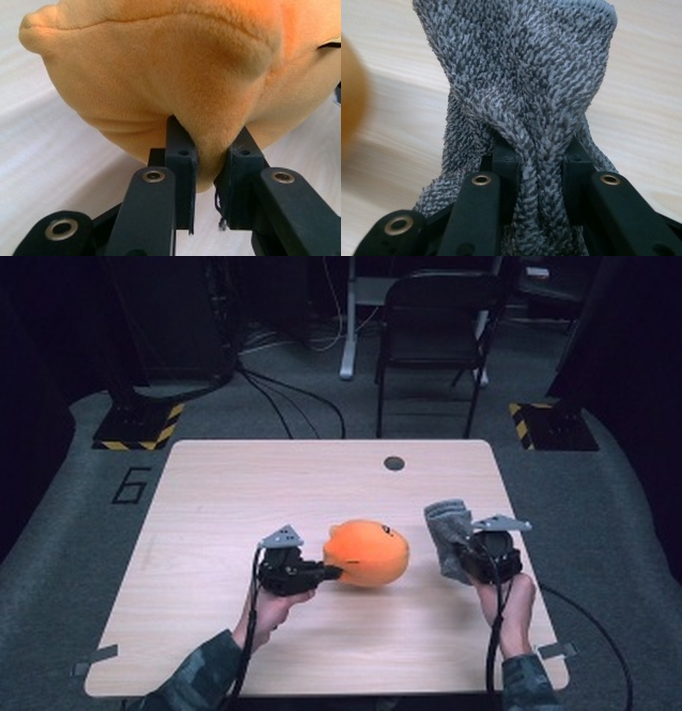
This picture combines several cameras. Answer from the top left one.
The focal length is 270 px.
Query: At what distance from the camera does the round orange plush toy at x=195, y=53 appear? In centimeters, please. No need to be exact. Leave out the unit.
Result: 8
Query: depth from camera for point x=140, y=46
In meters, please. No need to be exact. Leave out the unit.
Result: 0.09
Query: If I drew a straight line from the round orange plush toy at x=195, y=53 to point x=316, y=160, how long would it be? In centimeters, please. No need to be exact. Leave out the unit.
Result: 27
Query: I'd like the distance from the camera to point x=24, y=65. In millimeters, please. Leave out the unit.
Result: 239
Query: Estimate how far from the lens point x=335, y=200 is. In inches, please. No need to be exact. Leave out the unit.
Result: 10
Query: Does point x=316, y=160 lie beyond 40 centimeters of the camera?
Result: No
